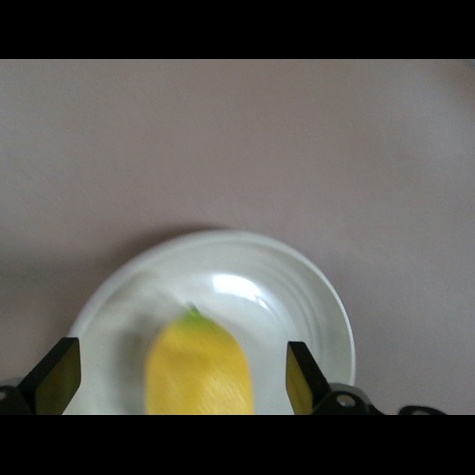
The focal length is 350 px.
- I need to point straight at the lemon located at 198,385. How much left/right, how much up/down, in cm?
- 0.7 cm to the right, 2.7 cm down
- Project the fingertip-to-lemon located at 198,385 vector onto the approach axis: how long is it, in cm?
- 2.4 cm
